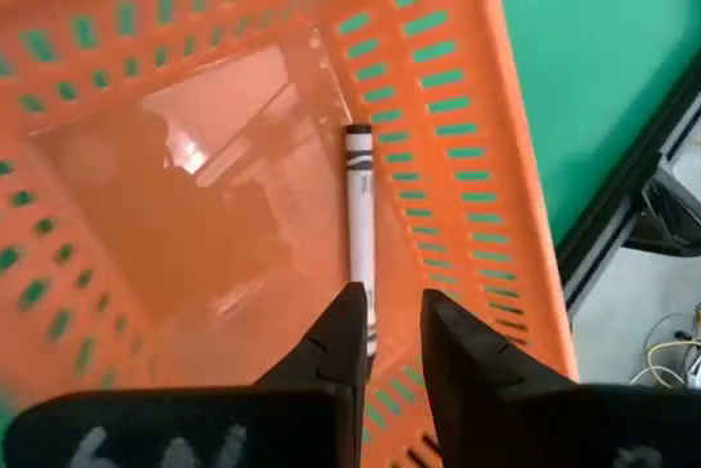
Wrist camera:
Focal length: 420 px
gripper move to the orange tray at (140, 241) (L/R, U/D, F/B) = Left 73 millimeters, then up 11 millimeters, then forward 19 millimeters.
